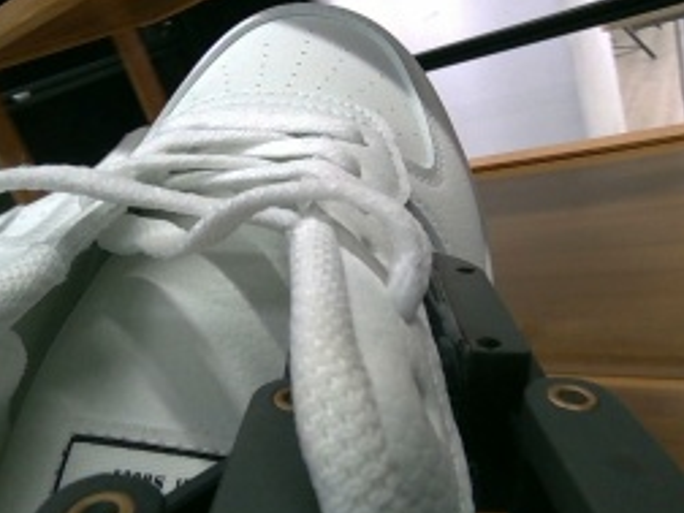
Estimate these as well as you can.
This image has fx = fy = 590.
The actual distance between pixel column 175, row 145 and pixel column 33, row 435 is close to 2.7 inches.
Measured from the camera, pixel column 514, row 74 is 68.0 inches away.
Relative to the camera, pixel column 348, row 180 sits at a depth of 4.1 inches.
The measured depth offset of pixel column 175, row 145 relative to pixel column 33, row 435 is 1.1 inches.
